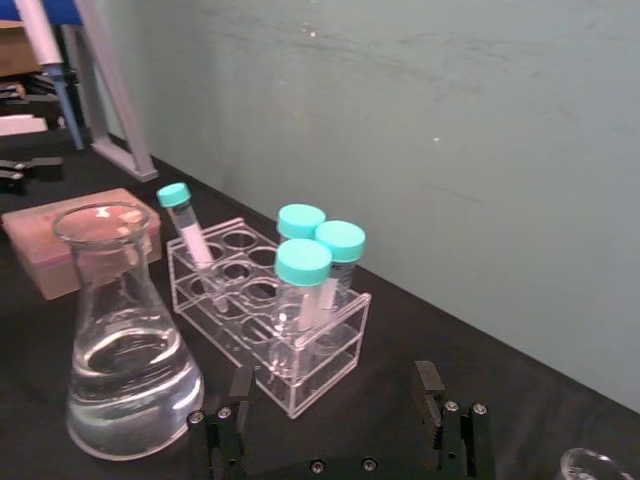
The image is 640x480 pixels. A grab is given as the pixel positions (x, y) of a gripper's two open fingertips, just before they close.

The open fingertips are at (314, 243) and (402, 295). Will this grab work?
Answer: No

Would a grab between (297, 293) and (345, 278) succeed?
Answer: No

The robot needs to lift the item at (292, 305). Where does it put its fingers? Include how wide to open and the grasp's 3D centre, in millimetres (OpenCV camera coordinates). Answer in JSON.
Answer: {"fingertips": [[263, 242], [350, 293]], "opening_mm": 81, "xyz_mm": [-10, 17, 278]}

